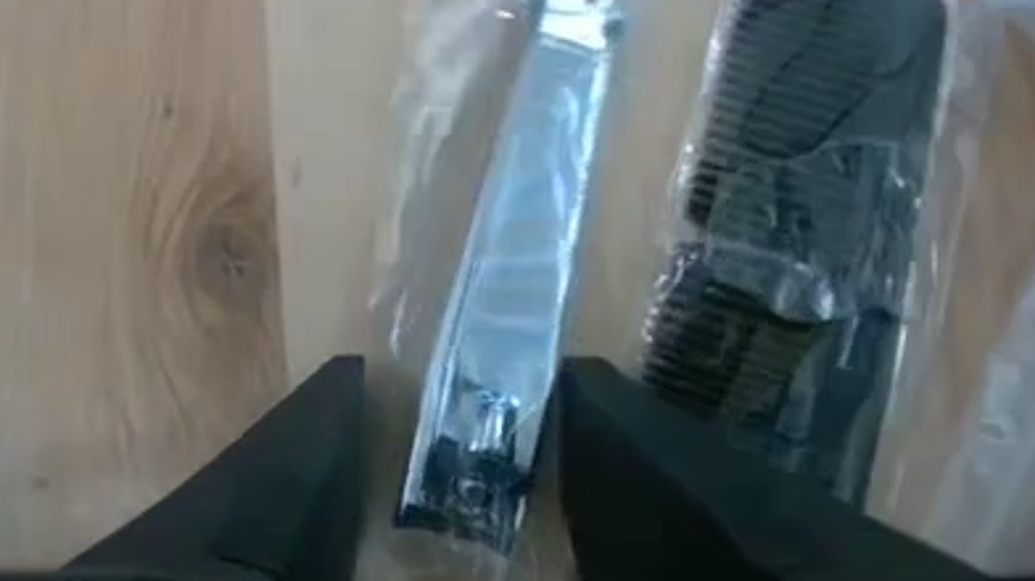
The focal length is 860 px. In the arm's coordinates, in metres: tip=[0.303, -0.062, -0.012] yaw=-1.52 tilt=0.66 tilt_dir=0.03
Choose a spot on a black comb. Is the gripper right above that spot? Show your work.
Black comb: pixel (777, 312)
Spot straight below the gripper: (472, 386)
Gap right in the picture ≈ 0.040 m
Gap up in the picture ≈ 0.009 m
Picture right, in the arm's axes = (cos(yaw), sin(yaw)) = (cos(-1.52), sin(-1.52)) = (0.051, -0.999)
Picture up, in the arm's axes = (-sin(yaw), cos(yaw)) = (0.999, 0.051)
Move = gap right × picture right + gap up × picture up = 0.040 × (0.051, -0.999) + 0.009 × (0.999, 0.051) = (0.011, -0.040) m
Goal = tip + move = (0.303, -0.062) + (0.011, -0.040) = (0.314, -0.102) m
Distance to move = √(0.011² + (-0.040)²) = 0.041 m
Lined up (within 0.02 m)? 0.041 ≥ 0.02, so no
